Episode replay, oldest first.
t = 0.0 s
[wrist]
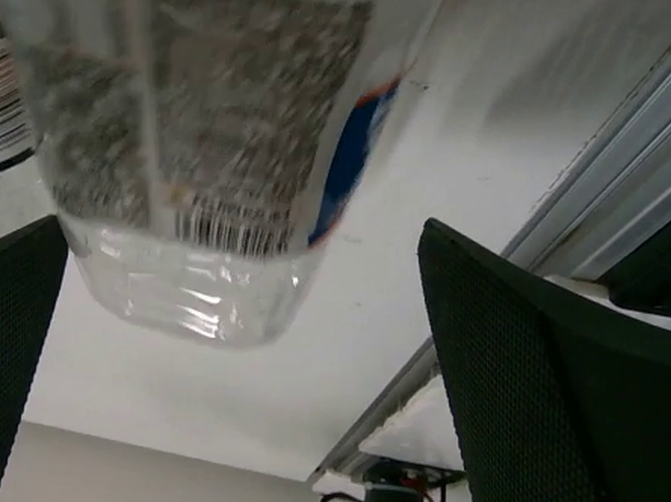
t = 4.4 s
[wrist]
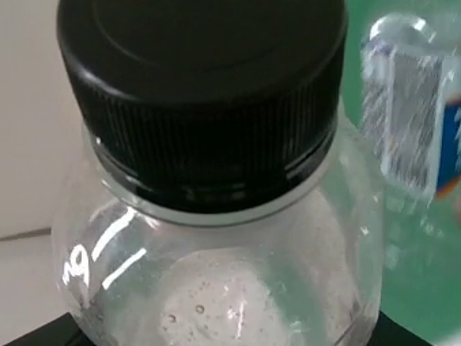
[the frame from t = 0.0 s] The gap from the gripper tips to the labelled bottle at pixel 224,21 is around 0.08 meters.
